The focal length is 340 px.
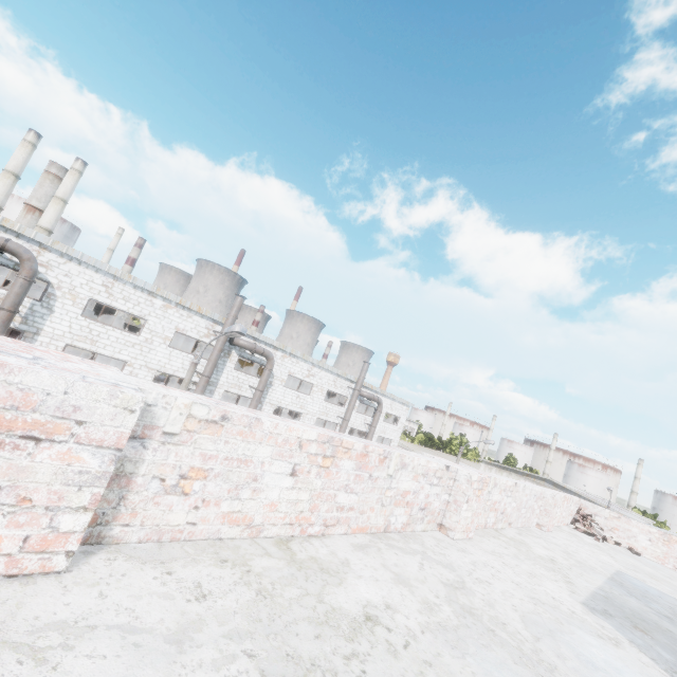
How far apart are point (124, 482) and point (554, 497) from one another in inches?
327

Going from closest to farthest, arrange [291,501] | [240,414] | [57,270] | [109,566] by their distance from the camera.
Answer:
[109,566], [240,414], [291,501], [57,270]

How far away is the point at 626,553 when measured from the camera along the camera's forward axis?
8.41 meters

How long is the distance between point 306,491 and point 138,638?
56.0 inches

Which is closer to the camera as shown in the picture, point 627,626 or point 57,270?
point 627,626

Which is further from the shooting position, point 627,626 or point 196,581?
point 627,626

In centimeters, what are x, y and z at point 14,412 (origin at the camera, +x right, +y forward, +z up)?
(-123, 128, -28)

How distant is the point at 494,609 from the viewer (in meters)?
2.65

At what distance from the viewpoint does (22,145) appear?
190ft

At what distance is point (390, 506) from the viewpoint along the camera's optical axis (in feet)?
11.2

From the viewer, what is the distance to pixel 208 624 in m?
1.48

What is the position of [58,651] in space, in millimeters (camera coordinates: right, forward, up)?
(-940, 1138, -1051)

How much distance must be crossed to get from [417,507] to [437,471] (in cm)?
47

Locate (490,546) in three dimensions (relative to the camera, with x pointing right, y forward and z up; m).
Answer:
(1.98, 4.41, -2.71)

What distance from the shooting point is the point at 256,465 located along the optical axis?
228 cm

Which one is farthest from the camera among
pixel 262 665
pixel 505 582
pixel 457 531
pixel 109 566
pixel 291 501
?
pixel 457 531

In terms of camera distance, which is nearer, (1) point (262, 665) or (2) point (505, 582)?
(1) point (262, 665)

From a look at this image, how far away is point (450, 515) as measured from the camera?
4180mm

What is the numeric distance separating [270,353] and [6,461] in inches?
885

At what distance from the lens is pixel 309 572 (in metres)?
2.18

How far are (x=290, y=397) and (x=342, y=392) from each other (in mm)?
5650

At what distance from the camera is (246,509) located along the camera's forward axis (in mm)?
2275

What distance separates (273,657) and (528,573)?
370 cm
